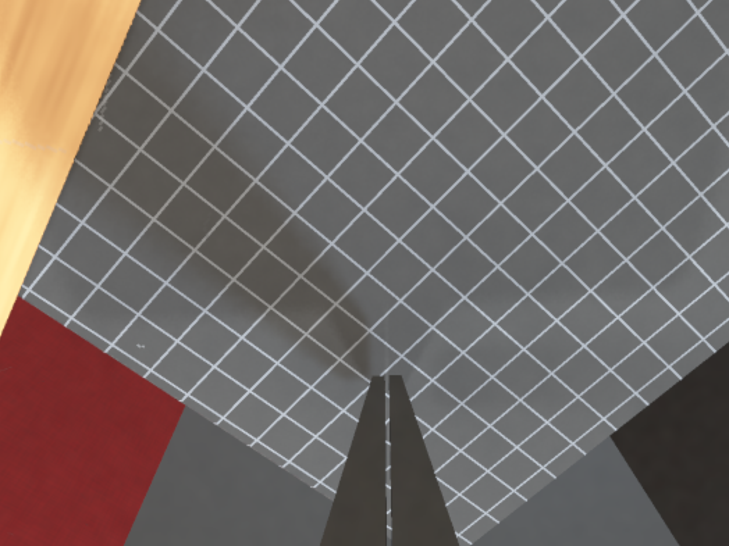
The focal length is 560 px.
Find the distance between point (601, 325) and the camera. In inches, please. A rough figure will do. 5 inches or so.
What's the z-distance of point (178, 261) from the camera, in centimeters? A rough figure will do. Point (178, 261) sits about 12 centimeters away.
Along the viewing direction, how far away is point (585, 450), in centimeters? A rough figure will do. Maybe 15 centimeters.
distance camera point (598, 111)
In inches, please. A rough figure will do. Point (598, 111) sits about 4 inches away.
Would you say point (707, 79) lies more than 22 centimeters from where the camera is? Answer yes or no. no
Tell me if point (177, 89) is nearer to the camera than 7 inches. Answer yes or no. yes
